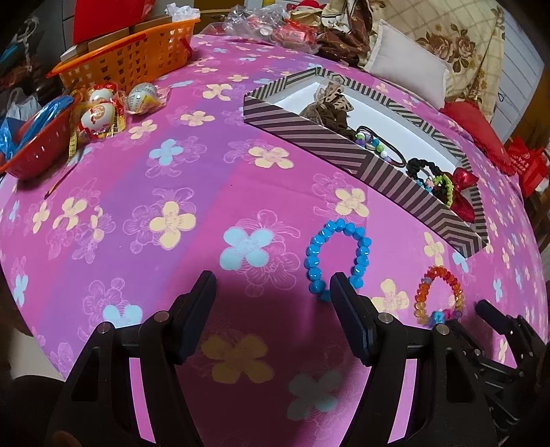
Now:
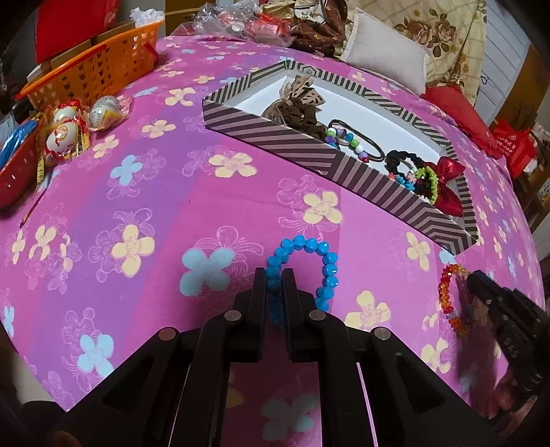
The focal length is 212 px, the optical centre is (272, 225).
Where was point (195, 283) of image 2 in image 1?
[236, 258]
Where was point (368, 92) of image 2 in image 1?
[392, 103]
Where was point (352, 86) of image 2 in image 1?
[377, 96]
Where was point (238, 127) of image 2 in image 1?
[277, 123]
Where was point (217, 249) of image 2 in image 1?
[257, 229]
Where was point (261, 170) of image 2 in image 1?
[297, 164]
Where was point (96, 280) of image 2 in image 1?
[130, 251]
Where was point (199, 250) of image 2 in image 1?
[240, 229]
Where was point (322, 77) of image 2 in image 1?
[350, 85]
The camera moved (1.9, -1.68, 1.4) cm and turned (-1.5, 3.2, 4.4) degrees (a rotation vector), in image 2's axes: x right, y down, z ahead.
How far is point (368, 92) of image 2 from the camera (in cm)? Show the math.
Same point in image 1: (392, 103)
Lens distortion: too large to triangulate
Depth ≈ 28.2 cm
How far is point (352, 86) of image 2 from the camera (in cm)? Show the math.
Same point in image 1: (377, 96)
Lens distortion: too large to triangulate
Depth ≈ 28.7 cm
